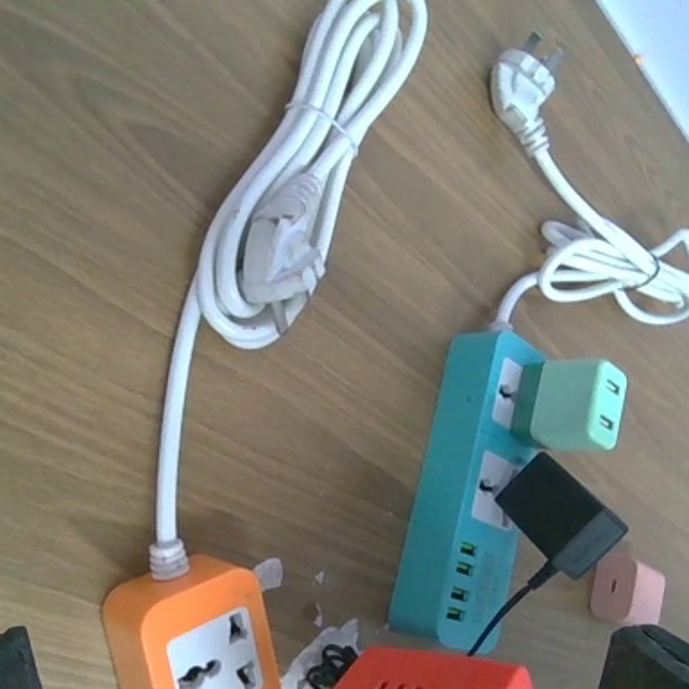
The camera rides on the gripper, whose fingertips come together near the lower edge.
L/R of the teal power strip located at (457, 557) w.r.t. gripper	right
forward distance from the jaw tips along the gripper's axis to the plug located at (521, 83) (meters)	0.348
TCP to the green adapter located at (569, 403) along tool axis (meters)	0.232
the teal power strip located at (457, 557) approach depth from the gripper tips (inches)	7.8
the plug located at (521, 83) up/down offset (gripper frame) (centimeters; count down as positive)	-7.4
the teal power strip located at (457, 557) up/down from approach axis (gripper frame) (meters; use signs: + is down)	0.128
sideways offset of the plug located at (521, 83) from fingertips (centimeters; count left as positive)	-11.1
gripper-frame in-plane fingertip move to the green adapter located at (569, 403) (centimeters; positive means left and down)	[-12.0, 6.4]
